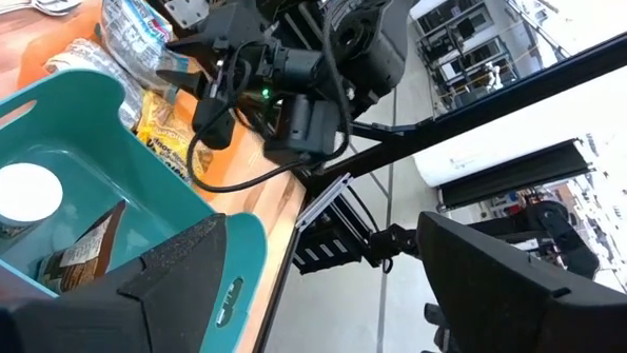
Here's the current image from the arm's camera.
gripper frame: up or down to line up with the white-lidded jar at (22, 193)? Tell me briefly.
Move down.
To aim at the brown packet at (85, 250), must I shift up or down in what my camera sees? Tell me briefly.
The answer is down.
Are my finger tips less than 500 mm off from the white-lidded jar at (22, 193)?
Yes
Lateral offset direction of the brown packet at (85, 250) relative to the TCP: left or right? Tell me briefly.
Pretty sure it's left.
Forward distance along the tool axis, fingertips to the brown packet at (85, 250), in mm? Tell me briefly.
138 mm in the pointing direction.
